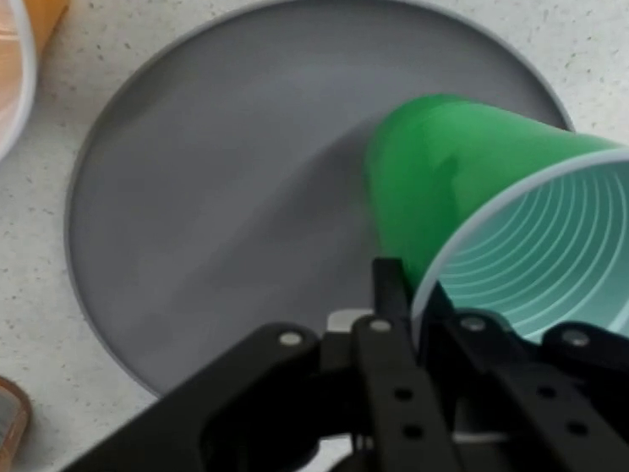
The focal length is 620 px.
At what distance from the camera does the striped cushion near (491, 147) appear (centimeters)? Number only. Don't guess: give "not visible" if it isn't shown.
not visible
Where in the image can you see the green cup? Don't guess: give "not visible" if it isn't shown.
(466, 181)
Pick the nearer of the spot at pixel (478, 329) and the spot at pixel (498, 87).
spot at pixel (478, 329)
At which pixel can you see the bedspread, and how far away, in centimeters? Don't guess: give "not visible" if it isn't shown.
not visible
